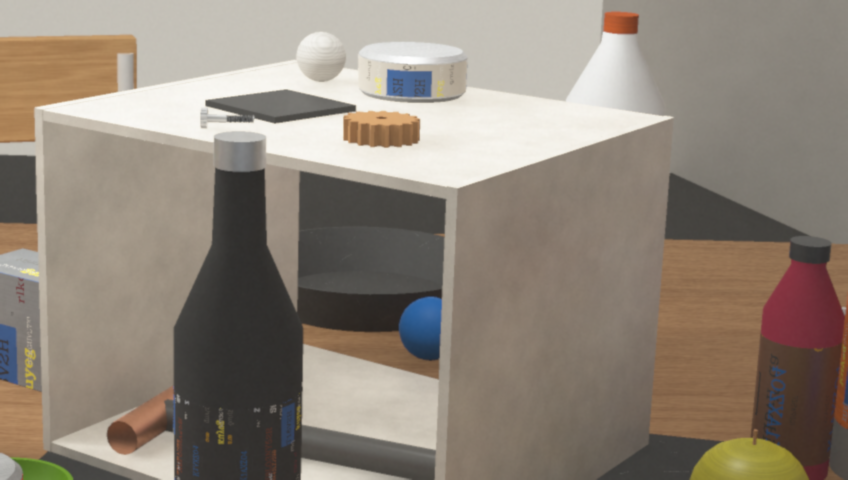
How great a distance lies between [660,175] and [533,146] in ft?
0.512

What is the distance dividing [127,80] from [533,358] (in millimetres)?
1885

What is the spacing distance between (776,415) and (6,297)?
0.630m

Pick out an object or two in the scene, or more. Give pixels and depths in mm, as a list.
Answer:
- bottle [238, 339]: 936 mm
- bolt [221, 118]: 1139 mm

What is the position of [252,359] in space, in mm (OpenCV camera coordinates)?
(-97, 68, 939)

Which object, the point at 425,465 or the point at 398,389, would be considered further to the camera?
the point at 398,389

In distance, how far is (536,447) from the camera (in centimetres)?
114.9

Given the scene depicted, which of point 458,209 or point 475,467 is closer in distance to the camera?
point 458,209

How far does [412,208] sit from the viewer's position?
522.0cm

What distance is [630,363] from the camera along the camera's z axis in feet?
4.123

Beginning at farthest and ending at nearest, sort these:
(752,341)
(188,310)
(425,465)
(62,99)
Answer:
(62,99) > (752,341) > (425,465) > (188,310)

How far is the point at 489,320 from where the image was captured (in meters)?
1.061

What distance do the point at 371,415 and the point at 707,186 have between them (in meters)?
4.424

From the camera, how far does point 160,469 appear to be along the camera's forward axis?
47.67 inches

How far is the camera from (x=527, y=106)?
1266 mm

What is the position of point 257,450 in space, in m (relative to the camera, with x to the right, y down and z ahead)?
(-0.096, 0.121, 0.954)

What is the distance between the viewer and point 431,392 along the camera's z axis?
1385mm

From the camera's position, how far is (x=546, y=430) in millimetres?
1157
